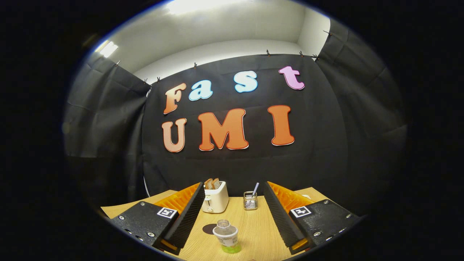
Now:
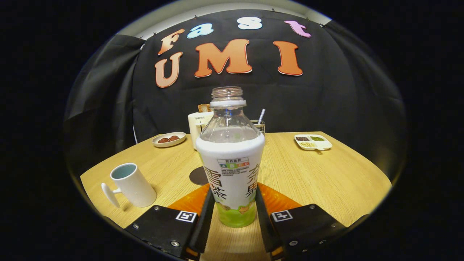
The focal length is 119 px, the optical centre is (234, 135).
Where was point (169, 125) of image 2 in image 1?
[177, 184]
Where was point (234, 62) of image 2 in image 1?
[232, 138]
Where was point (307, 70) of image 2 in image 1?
[299, 134]
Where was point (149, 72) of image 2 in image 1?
[157, 130]
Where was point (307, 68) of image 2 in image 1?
[298, 133]
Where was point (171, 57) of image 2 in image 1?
[176, 122]
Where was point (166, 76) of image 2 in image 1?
[173, 141]
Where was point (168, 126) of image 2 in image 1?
[177, 184]
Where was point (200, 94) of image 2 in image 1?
[204, 166]
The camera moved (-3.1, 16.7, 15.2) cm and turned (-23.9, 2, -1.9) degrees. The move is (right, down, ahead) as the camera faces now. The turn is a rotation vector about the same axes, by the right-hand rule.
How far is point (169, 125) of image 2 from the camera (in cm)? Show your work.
Match in image 1: (177, 184)
Lens distortion: too large to triangulate
Depth by eye ≈ 76.2 cm
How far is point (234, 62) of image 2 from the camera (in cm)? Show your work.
Match in image 1: (232, 138)
Lens distortion: too large to triangulate
Depth by eye ≈ 53.3 cm
